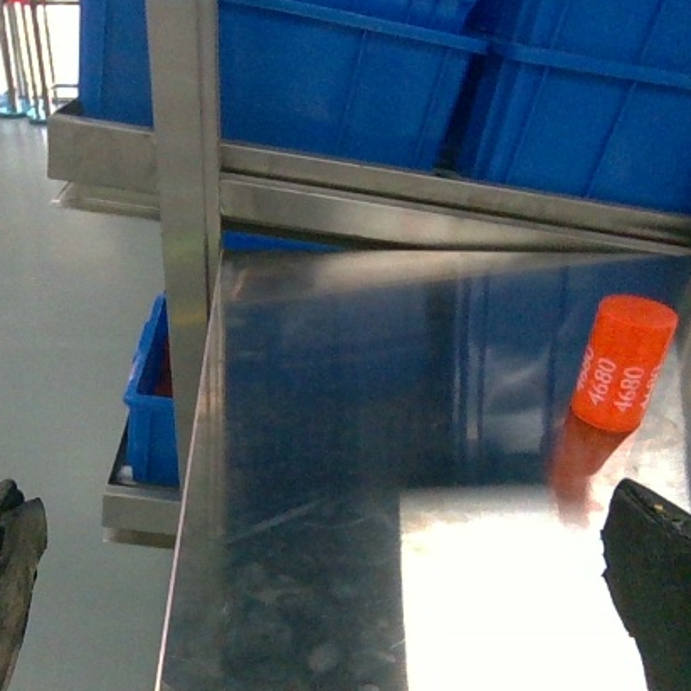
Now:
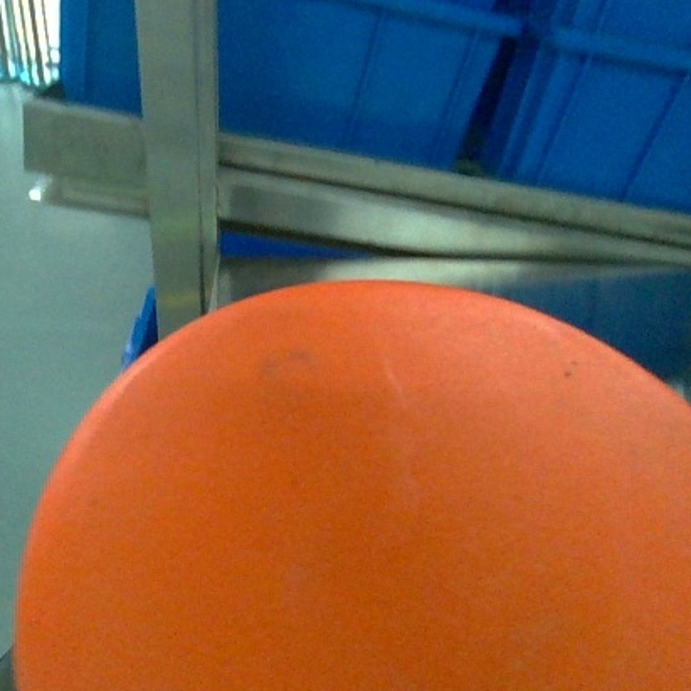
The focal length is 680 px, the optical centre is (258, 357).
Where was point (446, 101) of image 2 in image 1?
[423, 112]
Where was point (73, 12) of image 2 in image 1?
[91, 37]
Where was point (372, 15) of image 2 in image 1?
[355, 37]
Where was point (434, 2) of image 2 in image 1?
[409, 25]
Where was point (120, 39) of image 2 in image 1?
[132, 60]
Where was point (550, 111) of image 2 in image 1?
[515, 118]
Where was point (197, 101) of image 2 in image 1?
[201, 110]
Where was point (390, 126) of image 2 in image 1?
[374, 135]
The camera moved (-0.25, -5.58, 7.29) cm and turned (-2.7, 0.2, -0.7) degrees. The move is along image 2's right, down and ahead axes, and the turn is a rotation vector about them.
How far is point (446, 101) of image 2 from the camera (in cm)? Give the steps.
In image 1: (423, 112)
Lens distortion: small
With the camera's turn undone = (423, 112) rotated by (2.7, -0.2, 0.7) degrees = (427, 77)
Shift in y = 77 - 101 = -24 px
Pixels from centre = 77 - 357 = -280 px
Depth = (focal length * move down - pixels from centre * move ahead) / shift = (680 * (-5.58) - (-280) * 7.29) / (-24) = (-3794.4 - (-2041.2)) / (-24) = -1753.2 / (-24) = 73.0 cm
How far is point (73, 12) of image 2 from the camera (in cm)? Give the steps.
In image 1: (91, 37)
Lens distortion: small
With the camera's turn undone = (91, 37) rotated by (2.7, -0.2, 0.7) degrees = (89, -5)
Shift in y = -5 - 12 = -17 px
Pixels from centre = -5 - 357 = -362 px
Depth = (focal length * move down - pixels from centre * move ahead) / shift = (680 * (-5.58) - (-362) * 7.29) / (-17) = (-3794.4 - (-2638.98)) / (-17) = -1155.42 / (-17) = 68.0 cm
